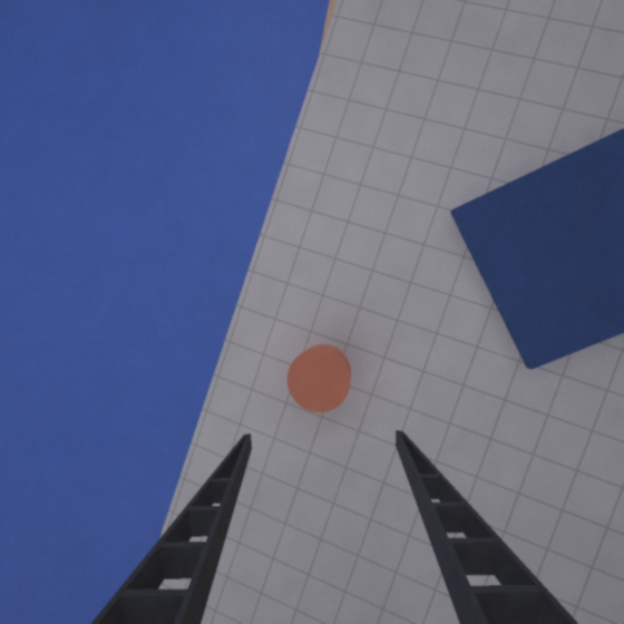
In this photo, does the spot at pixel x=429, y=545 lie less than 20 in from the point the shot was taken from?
Yep.
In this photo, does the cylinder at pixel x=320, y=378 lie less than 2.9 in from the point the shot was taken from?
Nope.
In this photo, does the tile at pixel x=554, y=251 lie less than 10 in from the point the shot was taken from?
Yep.
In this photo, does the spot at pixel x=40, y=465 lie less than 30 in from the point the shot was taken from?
Nope.
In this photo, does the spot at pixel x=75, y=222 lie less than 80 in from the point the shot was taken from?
Yep.
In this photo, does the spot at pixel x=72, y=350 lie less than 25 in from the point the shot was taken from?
Nope.
